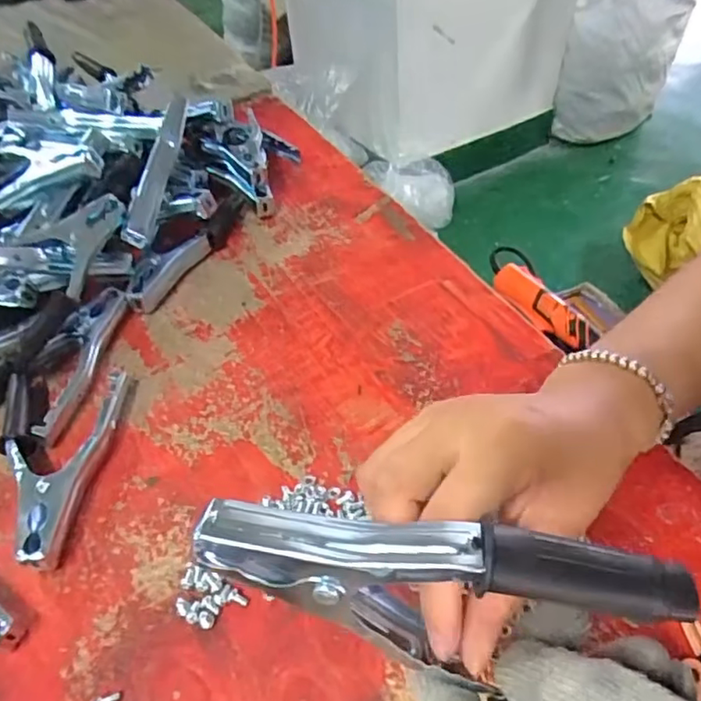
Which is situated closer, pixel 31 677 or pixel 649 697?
pixel 649 697

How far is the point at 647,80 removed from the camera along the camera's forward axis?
2030 millimetres

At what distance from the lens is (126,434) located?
40.3cm

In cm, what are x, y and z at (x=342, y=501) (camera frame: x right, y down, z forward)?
(-0.5, 9.1, 35.5)

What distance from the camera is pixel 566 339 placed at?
763 mm

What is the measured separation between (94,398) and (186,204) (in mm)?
185

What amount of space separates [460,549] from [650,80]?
231.3 centimetres

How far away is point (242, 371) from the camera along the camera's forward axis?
435 millimetres

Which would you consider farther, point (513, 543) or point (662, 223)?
point (662, 223)

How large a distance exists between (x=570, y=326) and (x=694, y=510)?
44.1cm

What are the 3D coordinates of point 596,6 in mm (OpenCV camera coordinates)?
(759, -1062, 1889)

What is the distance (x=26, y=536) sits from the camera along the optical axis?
0.338 meters

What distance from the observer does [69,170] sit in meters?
0.464

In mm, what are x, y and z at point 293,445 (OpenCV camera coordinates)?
(-38, 62, 388)

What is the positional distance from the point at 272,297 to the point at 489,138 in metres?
1.793

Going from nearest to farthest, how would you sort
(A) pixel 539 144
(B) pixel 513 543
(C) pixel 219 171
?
(B) pixel 513 543 < (C) pixel 219 171 < (A) pixel 539 144

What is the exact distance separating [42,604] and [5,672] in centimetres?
3.5

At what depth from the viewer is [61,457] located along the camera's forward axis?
39.4 cm

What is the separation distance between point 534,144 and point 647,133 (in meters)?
0.448

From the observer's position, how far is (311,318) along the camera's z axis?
1.538ft

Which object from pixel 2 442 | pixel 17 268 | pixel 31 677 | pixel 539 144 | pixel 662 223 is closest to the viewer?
pixel 31 677

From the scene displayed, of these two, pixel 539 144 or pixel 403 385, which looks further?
pixel 539 144

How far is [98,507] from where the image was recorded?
366 millimetres
